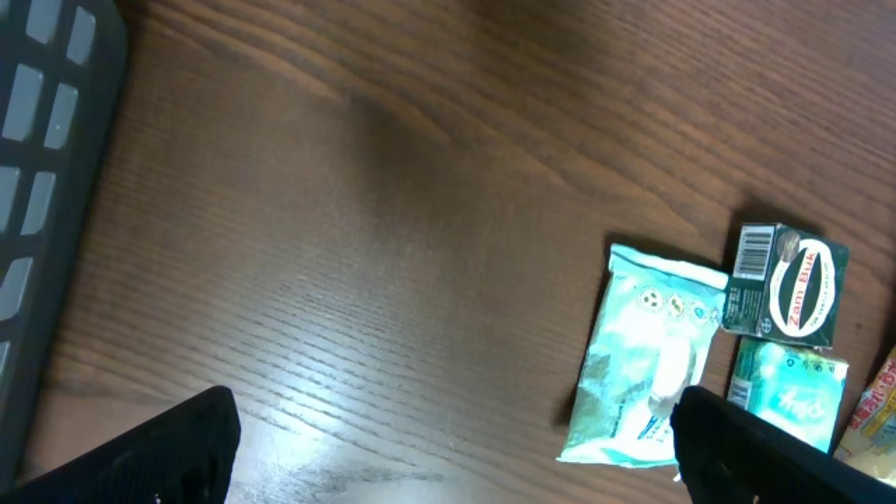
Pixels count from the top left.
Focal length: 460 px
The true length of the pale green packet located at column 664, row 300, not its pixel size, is 4.6 inches.
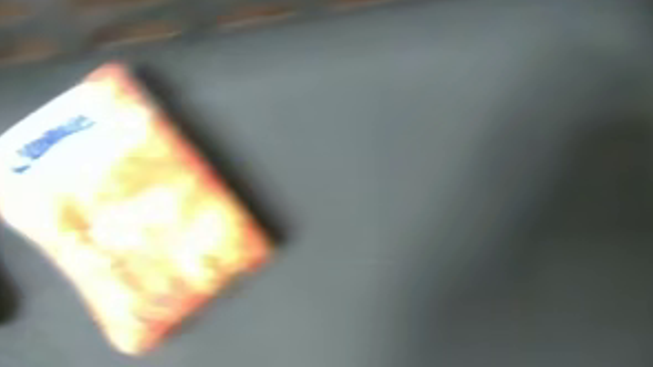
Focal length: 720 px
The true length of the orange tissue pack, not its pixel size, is 2.9 inches.
